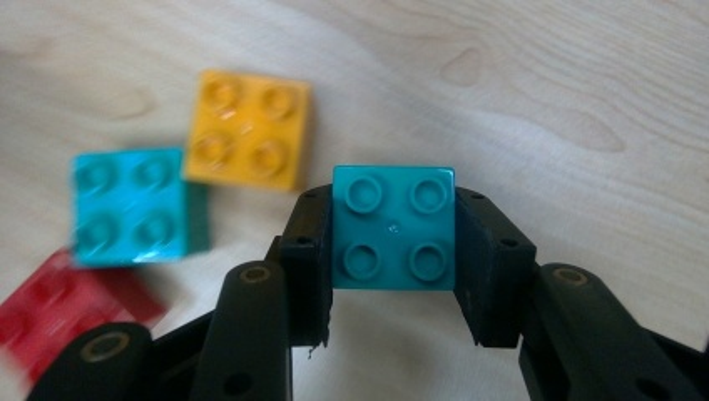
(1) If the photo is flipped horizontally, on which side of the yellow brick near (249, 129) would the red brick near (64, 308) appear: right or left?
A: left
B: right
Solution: B: right
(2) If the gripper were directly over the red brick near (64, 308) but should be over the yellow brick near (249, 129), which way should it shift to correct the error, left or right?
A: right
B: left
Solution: A: right
